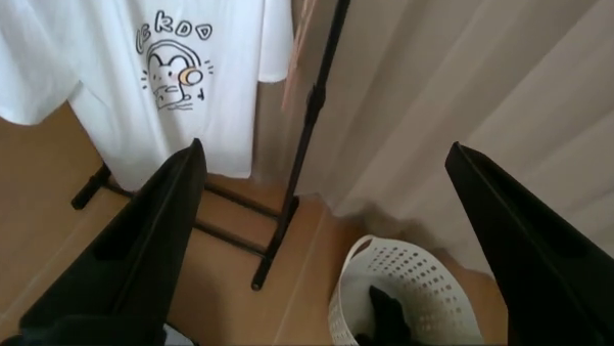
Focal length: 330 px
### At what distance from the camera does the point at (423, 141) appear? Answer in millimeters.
Roughly 905 mm.

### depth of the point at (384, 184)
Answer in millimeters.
Roughly 1120 mm.

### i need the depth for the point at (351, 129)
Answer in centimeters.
Roughly 101.7 cm.

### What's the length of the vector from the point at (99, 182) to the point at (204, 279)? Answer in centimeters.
Roughly 54.4 cm.

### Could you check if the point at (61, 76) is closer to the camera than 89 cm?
Yes.

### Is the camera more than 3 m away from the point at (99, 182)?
No.

